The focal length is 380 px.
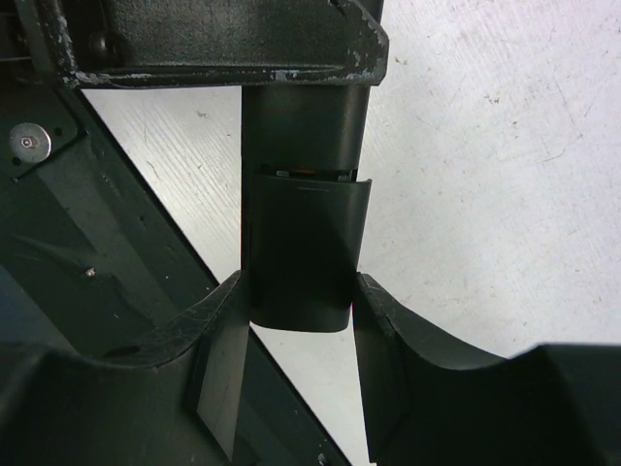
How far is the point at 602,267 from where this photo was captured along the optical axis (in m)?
0.33

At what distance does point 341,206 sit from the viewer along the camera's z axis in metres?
0.13

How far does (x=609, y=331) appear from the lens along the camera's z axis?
13.64 inches

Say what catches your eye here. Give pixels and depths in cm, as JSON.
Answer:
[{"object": "battery cover", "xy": [309, 244], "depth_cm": 13.3}]

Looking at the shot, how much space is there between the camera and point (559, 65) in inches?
11.55

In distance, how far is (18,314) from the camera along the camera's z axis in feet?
1.04

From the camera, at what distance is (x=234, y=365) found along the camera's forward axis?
0.371ft

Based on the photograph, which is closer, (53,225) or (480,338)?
(53,225)

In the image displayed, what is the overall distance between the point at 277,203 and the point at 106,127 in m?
0.23

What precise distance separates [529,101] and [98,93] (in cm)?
33.2

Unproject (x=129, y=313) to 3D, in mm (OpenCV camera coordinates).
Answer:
(-151, 69, 321)

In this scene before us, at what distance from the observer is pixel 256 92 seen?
0.12m

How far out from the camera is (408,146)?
30.2cm

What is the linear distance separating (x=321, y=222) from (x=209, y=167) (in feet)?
0.64

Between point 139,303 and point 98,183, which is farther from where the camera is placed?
point 139,303

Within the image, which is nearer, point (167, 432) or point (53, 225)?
point (167, 432)

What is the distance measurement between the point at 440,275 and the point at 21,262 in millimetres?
346

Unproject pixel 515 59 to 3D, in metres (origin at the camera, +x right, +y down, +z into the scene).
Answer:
(0.159, -0.132, 0.291)
